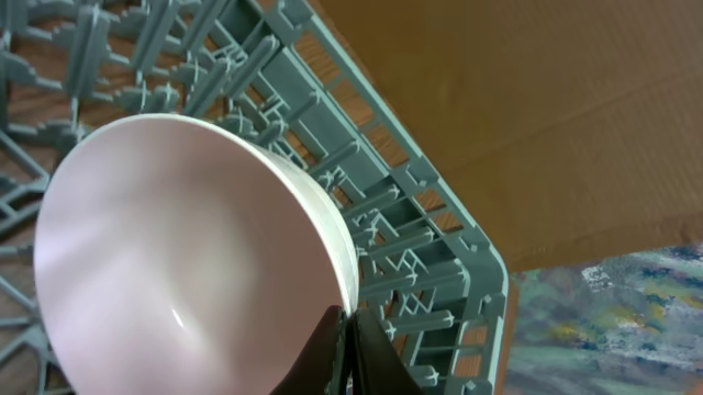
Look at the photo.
Behind the small white bowl at (188,252), at a greater camera distance, sits the grey dish rack at (441,237), by 212 millimeters.
In this image, the depth of the spot at pixel (614,112) is roughly 405 millimeters.
The photo places the spot at pixel (229,232) at a depth of 148 millimeters.
Relative to the camera, the spot at pixel (319,110) sits at a depth of 331 millimeters.
Looking through the camera, the spot at pixel (203,213) is about 145 millimeters away.
Of the spot at pixel (315,352) and the spot at pixel (120,201), the one sitting further away is the spot at pixel (120,201).
The distance between the lens and the spot at pixel (160,189) is 137 millimeters.
